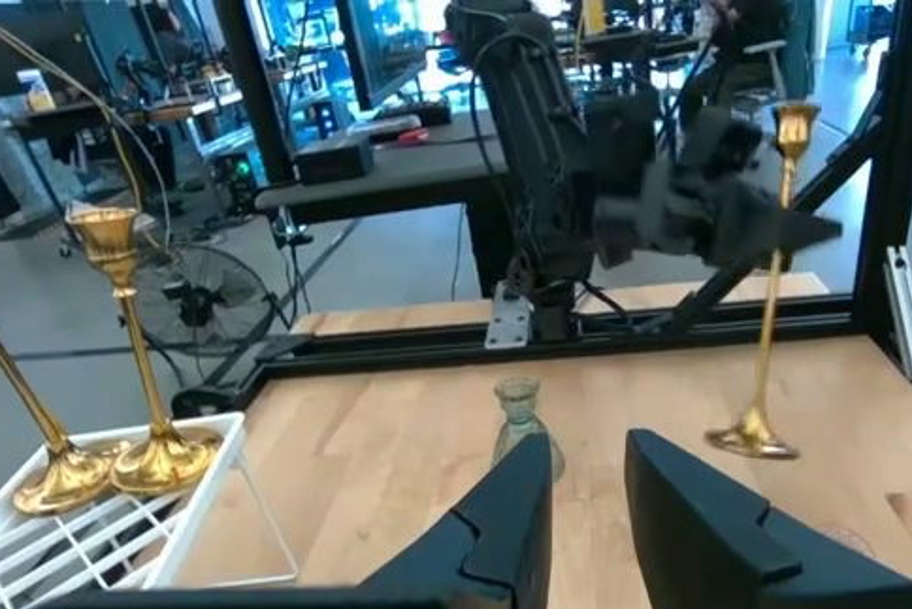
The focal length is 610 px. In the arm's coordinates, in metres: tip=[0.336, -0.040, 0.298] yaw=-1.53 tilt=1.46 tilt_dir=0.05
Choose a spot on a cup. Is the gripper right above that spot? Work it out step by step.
Cup: at (794, 129)
Where the gripper would land: below the image
Gap right in the image ≈ 0.182 m
Gap up in the image ≈ 0.369 m
Image right, in the arm's axes = (cos(yaw), sin(yaw)) = (cos(-1.53), sin(-1.53)) = (0.041, -0.999)
Image up, in the arm's axes = (-sin(yaw), cos(yaw)) = (0.999, 0.041)
Move = gap right × image right + gap up × image up = 0.182 × (0.041, -0.999) + 0.369 × (0.999, 0.041) = (0.376, -0.167) m
Goal = tip + move = (0.336, -0.040) + (0.376, -0.167) = (0.712, -0.207) m
Distance to move = √(0.376² + (-0.167)²) = 0.411 m
Lined up (within 0.02 m)? 0.411 ≥ 0.02, so no
